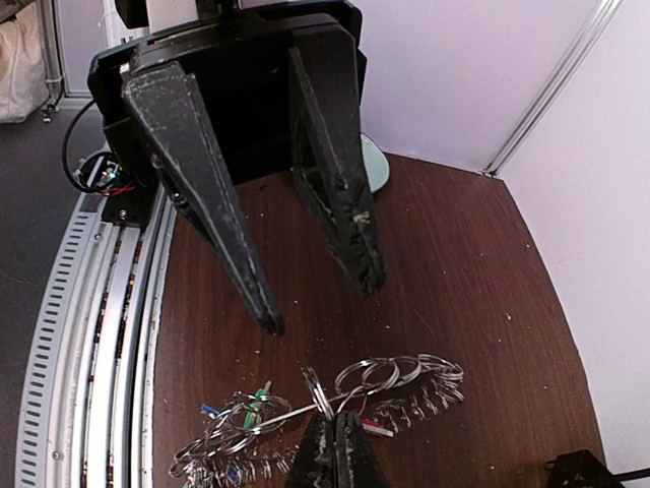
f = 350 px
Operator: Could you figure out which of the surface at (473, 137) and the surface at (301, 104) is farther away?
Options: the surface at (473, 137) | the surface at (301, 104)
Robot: the surface at (473, 137)
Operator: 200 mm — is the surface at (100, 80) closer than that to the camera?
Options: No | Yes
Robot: Yes
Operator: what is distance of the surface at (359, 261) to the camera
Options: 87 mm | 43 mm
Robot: 87 mm
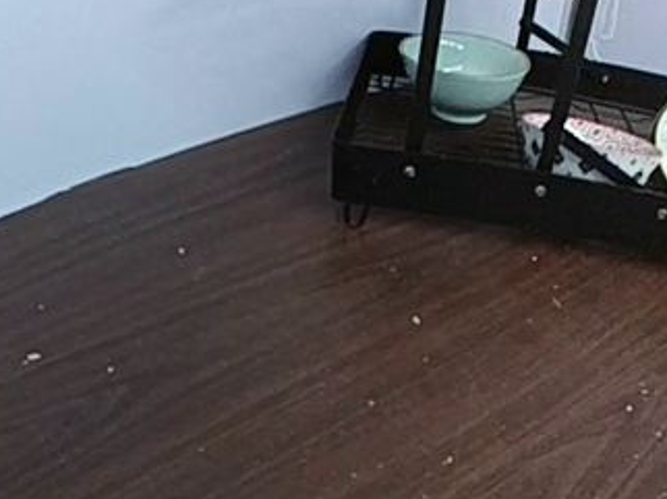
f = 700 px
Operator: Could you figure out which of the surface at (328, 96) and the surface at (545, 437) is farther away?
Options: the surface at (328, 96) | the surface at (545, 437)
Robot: the surface at (328, 96)
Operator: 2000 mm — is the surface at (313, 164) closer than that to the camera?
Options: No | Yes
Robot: Yes
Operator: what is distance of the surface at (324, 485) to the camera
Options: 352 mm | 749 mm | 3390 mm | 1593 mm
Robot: 352 mm
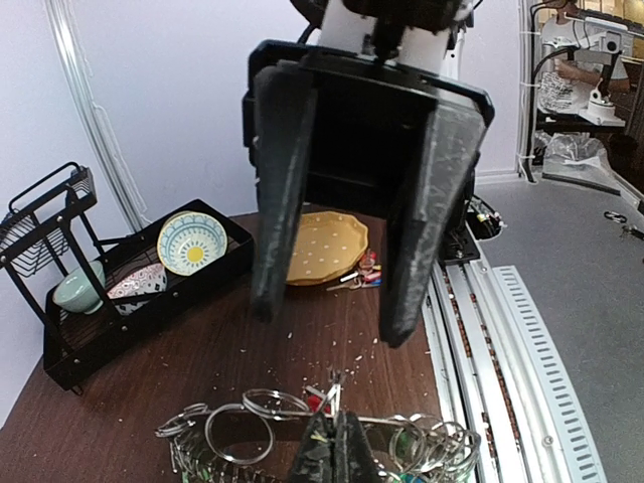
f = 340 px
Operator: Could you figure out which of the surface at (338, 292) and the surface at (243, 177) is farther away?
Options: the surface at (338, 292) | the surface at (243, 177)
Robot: the surface at (243, 177)
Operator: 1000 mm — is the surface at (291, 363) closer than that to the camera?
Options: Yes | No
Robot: Yes
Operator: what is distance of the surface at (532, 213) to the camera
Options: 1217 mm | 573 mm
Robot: 573 mm
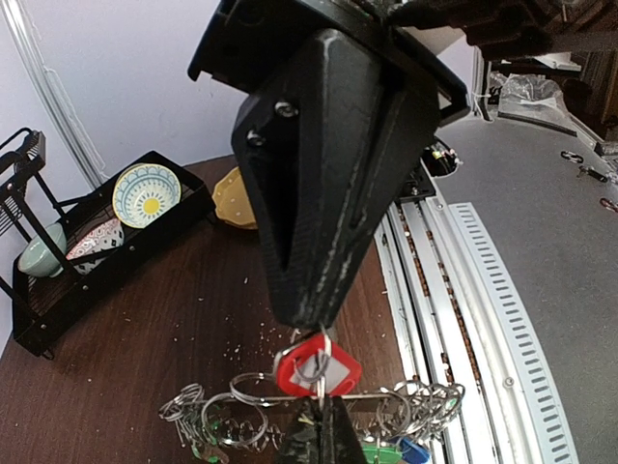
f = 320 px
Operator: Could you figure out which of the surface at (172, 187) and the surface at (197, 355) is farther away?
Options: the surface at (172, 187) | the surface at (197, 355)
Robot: the surface at (172, 187)
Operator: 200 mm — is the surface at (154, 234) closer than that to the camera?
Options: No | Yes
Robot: No
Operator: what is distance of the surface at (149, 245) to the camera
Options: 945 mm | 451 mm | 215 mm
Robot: 451 mm
